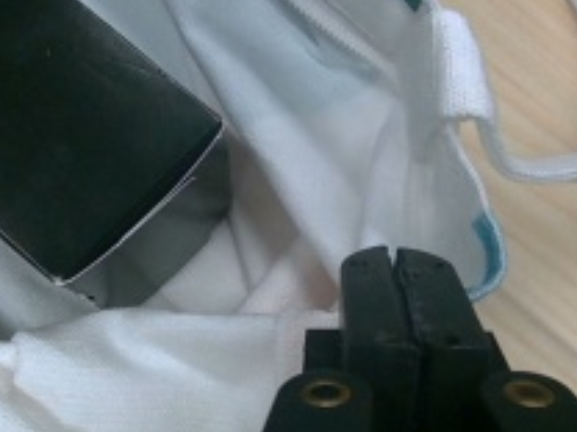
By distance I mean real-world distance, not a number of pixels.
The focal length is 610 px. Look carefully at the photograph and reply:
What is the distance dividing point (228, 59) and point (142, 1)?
0.133 ft

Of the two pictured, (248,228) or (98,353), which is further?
(248,228)

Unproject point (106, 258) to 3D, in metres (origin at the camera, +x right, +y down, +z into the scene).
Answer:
(-0.037, 0.009, 0.126)

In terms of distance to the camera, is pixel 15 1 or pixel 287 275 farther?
pixel 287 275

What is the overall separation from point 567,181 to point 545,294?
0.04 meters

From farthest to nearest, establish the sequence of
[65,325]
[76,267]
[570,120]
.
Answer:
1. [570,120]
2. [65,325]
3. [76,267]

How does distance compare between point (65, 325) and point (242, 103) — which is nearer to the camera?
point (65, 325)

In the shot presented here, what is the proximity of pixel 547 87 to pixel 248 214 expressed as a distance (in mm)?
126

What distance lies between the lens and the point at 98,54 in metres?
0.14

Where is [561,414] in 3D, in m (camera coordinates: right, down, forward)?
(0.031, 0.022, 0.064)

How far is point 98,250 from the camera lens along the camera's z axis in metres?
0.12

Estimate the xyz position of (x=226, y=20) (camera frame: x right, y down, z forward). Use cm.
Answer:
(-1.9, -6.2, 19.9)

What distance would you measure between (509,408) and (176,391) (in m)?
0.08

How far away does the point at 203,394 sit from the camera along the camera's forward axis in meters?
0.13

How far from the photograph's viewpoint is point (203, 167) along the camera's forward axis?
0.14 meters

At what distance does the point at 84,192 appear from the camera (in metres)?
0.13

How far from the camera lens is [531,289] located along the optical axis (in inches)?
7.57

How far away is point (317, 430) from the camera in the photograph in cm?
6.3

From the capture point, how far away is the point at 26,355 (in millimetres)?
139

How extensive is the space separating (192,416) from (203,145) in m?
0.06

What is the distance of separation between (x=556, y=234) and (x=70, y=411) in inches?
6.33

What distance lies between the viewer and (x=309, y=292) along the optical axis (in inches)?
6.66

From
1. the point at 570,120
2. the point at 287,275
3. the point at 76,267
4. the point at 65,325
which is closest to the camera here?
the point at 76,267
